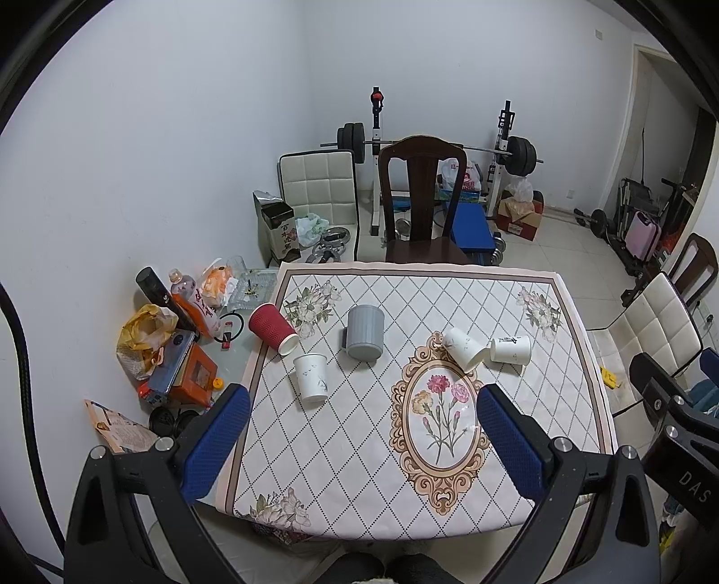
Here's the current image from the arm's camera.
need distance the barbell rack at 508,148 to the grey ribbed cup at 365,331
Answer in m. About 2.021 metres
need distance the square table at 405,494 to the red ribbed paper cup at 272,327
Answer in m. About 0.455 metres
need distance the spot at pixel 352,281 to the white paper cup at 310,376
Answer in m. About 0.332 metres
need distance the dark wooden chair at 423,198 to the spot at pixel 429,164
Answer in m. About 0.175 metres
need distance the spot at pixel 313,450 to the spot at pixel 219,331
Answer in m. About 0.412 metres
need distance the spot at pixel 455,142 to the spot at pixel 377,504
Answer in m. About 2.442 metres
